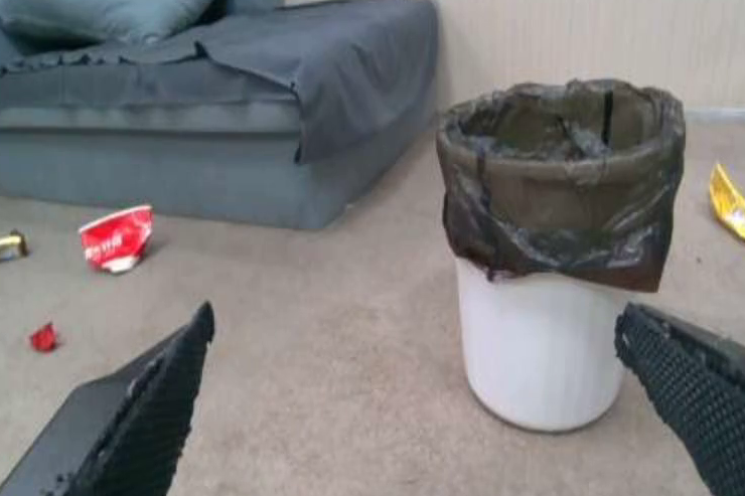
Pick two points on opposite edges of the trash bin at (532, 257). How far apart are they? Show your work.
True size: about 22.8 cm
Edges: (456, 262), (668, 250)
Size in pixels = sqrt((668 - 456)^2 + (262 - 250)^2) = 212 px
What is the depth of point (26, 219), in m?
1.449
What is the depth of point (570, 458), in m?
0.570
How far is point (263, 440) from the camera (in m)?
0.645
